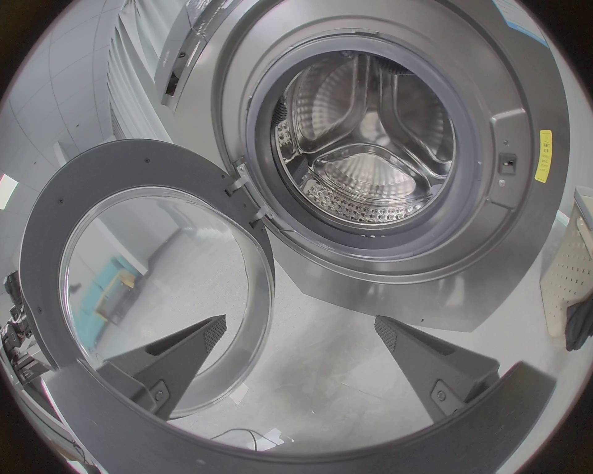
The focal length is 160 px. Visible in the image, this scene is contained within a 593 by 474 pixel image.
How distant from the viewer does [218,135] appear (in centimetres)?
24.6

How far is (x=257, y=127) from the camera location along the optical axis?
0.205m

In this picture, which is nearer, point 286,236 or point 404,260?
point 404,260

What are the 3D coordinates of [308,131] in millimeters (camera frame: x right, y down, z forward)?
(37, -327, 446)

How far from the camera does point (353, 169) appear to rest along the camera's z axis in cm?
46.3

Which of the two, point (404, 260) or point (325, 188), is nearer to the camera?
point (404, 260)

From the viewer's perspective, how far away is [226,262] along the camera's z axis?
1145 mm

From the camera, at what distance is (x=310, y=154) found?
506 mm

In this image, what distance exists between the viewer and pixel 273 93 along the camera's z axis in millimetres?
161

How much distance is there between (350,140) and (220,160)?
352mm

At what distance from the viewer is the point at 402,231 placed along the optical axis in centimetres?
23.8

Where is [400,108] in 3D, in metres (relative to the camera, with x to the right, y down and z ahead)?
(0.241, -0.301, 0.272)

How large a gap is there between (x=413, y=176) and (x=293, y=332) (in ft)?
2.110

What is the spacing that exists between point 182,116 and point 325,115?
1.198 feet

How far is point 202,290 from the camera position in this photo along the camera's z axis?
1025 millimetres

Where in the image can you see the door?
[149,166]

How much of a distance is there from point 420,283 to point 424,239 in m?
0.109

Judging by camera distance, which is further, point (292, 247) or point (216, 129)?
point (292, 247)

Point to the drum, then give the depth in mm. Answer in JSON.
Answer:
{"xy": [370, 166], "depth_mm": 429}
